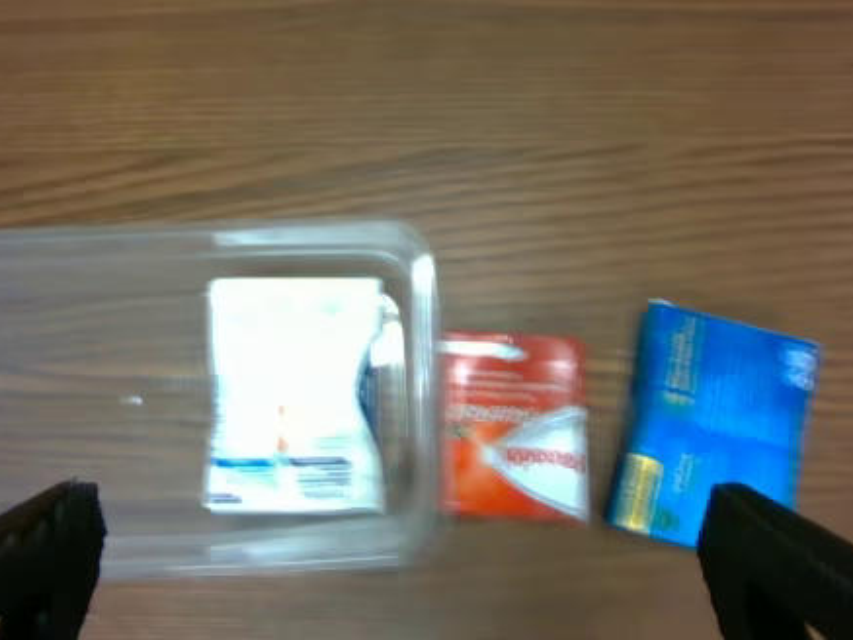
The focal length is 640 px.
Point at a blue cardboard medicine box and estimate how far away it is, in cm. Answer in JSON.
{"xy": [721, 373], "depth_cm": 31.1}
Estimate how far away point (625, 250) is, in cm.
35.3
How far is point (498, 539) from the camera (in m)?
0.324
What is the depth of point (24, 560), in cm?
7.6
